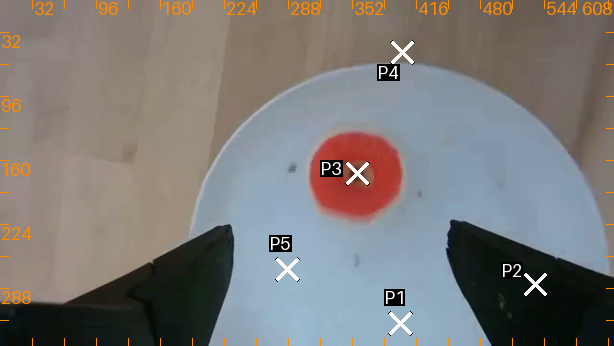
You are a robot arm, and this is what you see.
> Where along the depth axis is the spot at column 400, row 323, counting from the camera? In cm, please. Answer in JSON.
{"estimate_cm": 16.8}
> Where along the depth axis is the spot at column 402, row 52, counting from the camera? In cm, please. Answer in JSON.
{"estimate_cm": 16.7}
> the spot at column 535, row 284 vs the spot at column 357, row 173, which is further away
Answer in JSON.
{"estimate": "spot at column 357, row 173"}
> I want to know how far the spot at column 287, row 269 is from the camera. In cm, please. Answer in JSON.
{"estimate_cm": 17.9}
